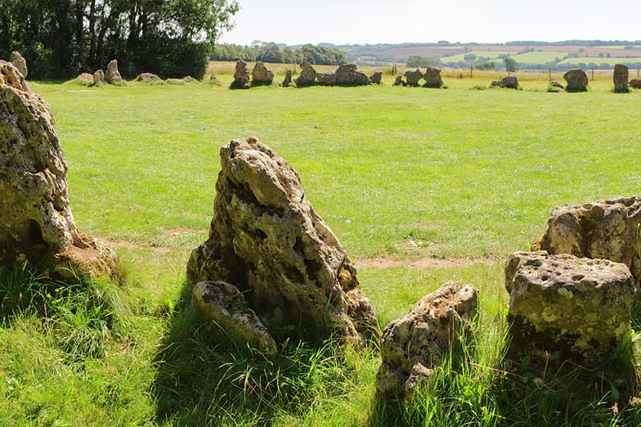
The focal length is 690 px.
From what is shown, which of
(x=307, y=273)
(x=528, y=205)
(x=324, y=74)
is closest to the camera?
(x=307, y=273)

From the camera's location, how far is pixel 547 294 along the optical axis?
590 centimetres

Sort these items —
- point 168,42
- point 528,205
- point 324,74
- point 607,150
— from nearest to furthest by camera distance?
point 528,205 < point 607,150 < point 324,74 < point 168,42

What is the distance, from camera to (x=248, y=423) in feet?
20.7

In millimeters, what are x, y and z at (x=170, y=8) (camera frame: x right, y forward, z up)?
(-13115, 61449, 18063)

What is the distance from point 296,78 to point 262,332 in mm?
48372

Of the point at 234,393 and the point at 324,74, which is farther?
the point at 324,74

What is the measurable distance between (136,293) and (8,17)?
5571cm

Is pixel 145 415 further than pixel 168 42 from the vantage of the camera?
No

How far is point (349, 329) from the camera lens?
7.30 metres

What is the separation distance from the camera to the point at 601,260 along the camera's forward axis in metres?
6.44

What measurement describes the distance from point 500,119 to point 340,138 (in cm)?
1001

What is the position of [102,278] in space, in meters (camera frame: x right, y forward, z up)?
(-2.63, 8.53, -0.79)

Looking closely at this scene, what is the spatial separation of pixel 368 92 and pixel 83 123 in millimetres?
22811

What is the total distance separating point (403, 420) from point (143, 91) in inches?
1620

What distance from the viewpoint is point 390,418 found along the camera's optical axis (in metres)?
6.00

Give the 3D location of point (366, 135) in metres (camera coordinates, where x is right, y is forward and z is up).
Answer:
(1.83, 26.58, 3.03)

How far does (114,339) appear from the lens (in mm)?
7778

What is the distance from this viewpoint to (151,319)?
8.03 m

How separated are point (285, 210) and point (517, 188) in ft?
37.2

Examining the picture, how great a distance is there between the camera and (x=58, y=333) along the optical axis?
7.84 meters

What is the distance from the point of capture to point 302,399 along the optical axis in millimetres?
6541

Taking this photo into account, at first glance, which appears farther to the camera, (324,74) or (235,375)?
(324,74)
